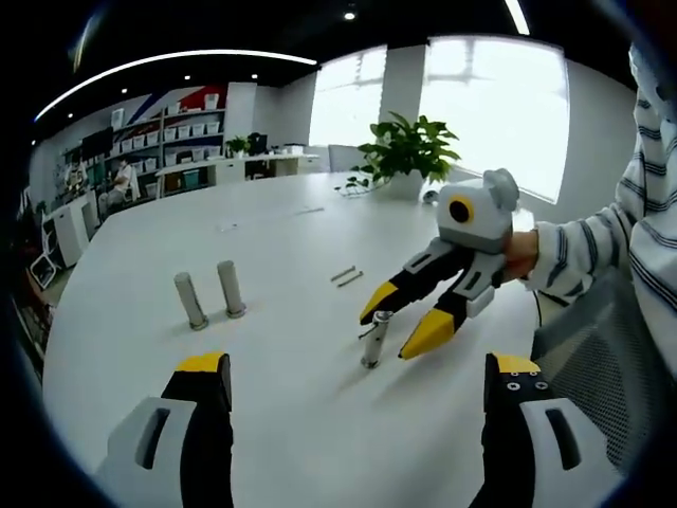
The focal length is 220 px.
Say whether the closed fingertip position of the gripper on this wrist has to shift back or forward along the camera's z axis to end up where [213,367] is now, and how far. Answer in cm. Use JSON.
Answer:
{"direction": "back", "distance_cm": 3.7}

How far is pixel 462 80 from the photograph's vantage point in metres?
1.708

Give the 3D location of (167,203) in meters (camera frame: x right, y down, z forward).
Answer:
(-0.706, -0.210, 0.613)

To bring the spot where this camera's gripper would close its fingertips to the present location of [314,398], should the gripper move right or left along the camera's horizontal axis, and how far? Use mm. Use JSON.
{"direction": "left", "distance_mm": 37}

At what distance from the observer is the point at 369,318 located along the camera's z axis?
198 mm

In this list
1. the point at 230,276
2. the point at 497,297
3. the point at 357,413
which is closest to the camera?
the point at 357,413

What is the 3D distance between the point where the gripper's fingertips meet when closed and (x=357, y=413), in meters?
0.078

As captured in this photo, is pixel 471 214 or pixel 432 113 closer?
pixel 471 214

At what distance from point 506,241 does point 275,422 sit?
26.5cm

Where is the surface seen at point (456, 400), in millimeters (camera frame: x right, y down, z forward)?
(96, 132, 164)

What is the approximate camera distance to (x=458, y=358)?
0.691ft

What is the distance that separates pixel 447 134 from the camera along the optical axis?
710 millimetres

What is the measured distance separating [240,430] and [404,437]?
13.0 cm

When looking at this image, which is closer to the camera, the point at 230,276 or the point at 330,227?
the point at 230,276

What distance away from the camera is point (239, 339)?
0.204m

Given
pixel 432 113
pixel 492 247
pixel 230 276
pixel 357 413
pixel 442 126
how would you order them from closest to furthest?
1. pixel 357 413
2. pixel 492 247
3. pixel 230 276
4. pixel 442 126
5. pixel 432 113

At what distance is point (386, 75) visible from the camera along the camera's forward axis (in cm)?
228.3

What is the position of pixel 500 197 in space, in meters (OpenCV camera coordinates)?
(0.139, -0.058, 0.174)

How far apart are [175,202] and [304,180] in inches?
24.17

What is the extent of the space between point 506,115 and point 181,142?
5.432 meters

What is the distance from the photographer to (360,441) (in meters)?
0.130

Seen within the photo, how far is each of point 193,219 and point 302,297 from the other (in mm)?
447

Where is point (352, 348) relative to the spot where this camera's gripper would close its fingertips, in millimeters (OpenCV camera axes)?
(-5, 33, 101)

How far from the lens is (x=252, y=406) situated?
0.467 feet

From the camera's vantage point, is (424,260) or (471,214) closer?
(471,214)

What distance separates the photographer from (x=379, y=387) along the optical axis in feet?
0.583

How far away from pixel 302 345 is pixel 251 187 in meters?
0.813
